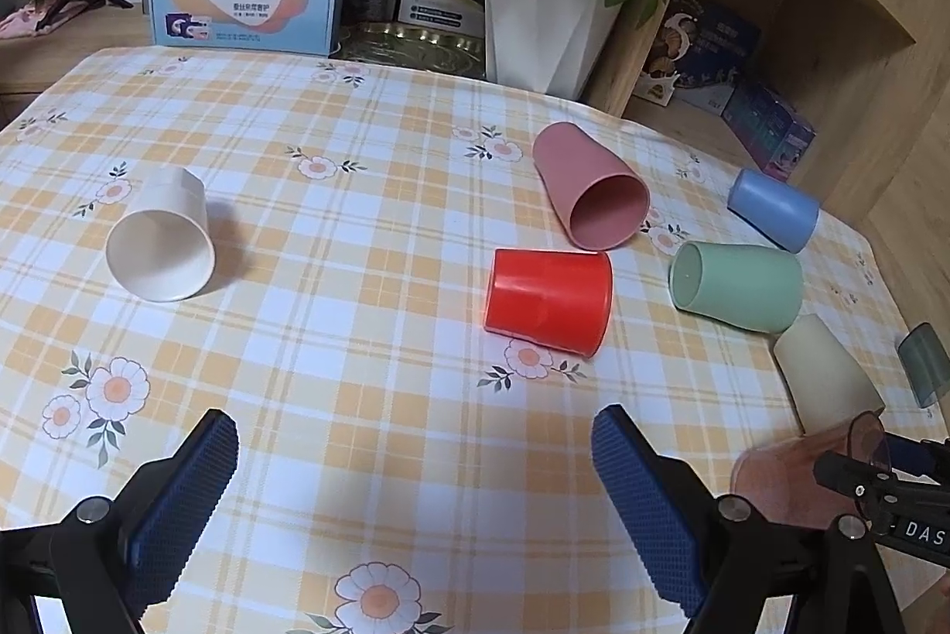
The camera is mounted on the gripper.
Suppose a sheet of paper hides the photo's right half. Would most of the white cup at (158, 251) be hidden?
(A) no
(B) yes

A

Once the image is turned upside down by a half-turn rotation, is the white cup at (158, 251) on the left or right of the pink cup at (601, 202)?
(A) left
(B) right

B

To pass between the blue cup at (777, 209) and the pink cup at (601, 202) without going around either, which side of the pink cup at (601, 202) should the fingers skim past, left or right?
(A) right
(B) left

A

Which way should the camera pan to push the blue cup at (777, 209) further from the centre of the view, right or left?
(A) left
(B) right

A

